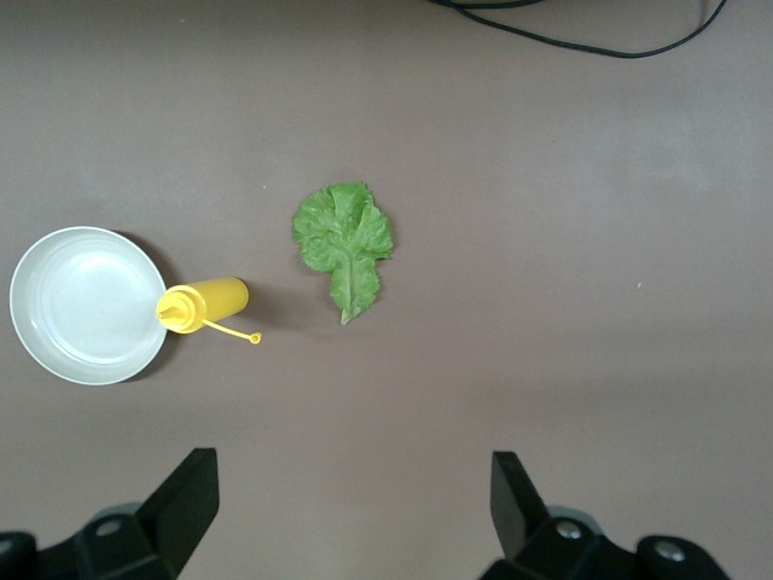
State whether the yellow squeeze bottle located at (203, 303) appears left or right of the gripper.
From what I can see, left.
What distance is the green lettuce leaf located at (344, 242) from the robot's fingertips? In centimetres, please.
It measures 42.5cm.
